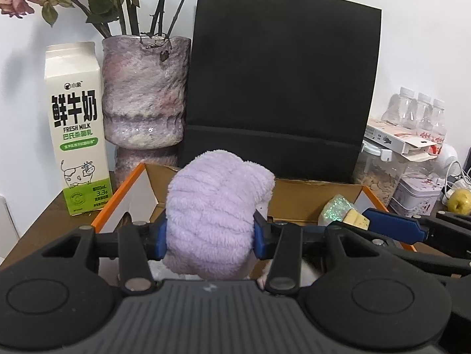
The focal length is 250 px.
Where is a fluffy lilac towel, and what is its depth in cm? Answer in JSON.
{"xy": [216, 212], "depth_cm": 11.9}
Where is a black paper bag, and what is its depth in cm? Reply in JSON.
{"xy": [278, 80], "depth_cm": 29.5}
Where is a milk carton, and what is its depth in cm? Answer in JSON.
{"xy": [75, 130], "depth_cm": 27.4}
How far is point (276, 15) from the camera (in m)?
0.266
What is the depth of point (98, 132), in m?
0.293
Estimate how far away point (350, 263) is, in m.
0.062
